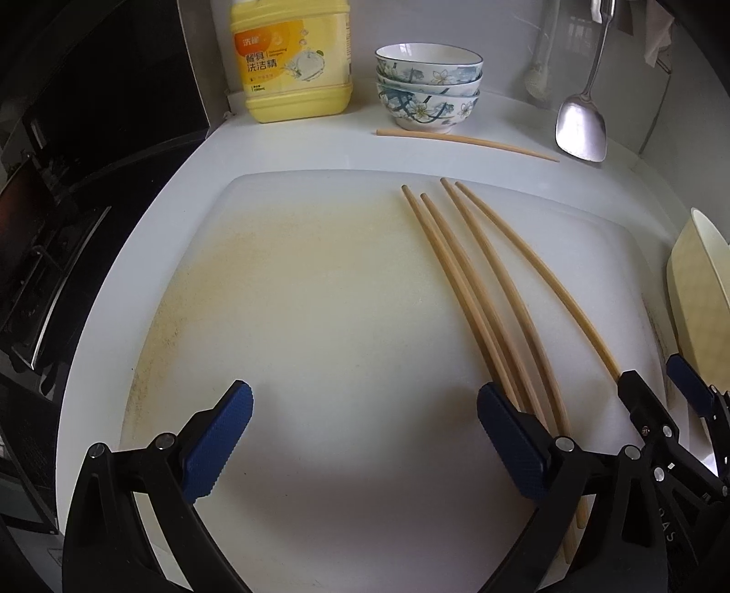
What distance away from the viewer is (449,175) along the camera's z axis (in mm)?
224

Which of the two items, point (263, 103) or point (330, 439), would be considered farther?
point (263, 103)

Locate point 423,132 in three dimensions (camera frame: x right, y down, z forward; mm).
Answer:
(64, -191, 264)

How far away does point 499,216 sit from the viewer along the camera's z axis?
0.583 ft

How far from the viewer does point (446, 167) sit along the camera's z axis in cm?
23.2

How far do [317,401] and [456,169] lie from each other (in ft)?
0.754

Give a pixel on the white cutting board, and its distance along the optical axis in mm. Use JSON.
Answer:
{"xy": [320, 319], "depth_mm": 139}

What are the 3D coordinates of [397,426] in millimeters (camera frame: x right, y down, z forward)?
(14, 52, 112)

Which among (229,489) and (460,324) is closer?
(229,489)

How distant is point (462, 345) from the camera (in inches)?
5.10

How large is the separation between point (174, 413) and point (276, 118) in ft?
1.158

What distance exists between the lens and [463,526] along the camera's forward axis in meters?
0.086

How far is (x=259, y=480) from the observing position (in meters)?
0.099

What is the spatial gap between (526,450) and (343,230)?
15.1 centimetres

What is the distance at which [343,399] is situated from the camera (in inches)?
4.67

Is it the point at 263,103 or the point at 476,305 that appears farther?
the point at 263,103

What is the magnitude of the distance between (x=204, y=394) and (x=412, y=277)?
126mm

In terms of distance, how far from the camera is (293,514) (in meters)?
0.092

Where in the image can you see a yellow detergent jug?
[292,64]
